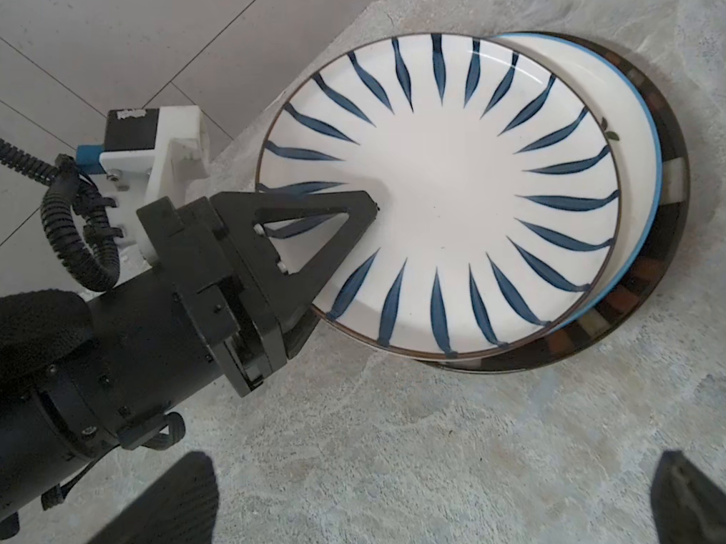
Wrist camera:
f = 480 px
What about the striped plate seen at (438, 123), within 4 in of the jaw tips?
No
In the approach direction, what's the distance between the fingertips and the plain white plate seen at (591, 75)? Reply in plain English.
Measured along the approach axis, the fingertips are short of the plain white plate seen at (591, 75) by 23.8 cm.
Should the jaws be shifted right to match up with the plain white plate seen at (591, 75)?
Yes
